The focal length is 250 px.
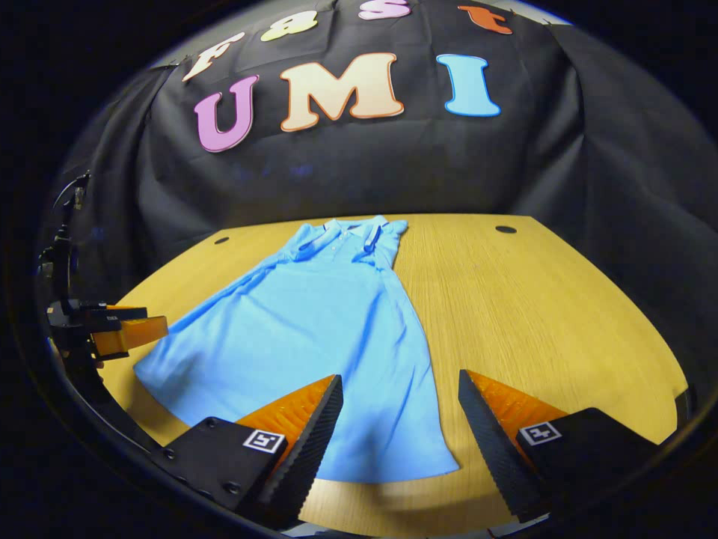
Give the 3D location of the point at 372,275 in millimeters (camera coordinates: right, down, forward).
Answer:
(22, 10, 386)

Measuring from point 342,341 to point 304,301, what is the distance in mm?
110

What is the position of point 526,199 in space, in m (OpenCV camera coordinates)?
(0.527, -0.265, 0.600)

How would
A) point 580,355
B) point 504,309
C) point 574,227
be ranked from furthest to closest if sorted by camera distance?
point 574,227, point 504,309, point 580,355

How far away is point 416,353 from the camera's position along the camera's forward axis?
0.230 m

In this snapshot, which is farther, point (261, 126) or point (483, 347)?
point (261, 126)

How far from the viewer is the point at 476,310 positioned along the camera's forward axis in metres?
0.274

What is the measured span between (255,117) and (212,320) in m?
0.651

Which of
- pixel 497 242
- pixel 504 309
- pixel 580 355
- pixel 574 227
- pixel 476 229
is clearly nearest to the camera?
pixel 580 355

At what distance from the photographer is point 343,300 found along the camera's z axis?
0.338 meters

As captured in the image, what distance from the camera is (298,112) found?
21.17 inches

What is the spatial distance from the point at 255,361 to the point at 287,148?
2.141 feet

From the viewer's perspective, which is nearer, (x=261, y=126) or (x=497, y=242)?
(x=497, y=242)

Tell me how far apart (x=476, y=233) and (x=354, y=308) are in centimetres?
36.1

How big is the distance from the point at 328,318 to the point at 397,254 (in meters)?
0.211

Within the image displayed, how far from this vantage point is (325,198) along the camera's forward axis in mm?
692

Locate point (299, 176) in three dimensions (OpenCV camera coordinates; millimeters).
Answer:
(-188, -315, 659)

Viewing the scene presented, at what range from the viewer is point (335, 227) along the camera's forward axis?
559 millimetres

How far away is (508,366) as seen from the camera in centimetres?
18.8

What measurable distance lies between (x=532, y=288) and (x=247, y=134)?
84.3 centimetres

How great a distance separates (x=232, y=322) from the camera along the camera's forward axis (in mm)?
319

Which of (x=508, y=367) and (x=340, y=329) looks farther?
(x=340, y=329)

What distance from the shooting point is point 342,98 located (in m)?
0.509
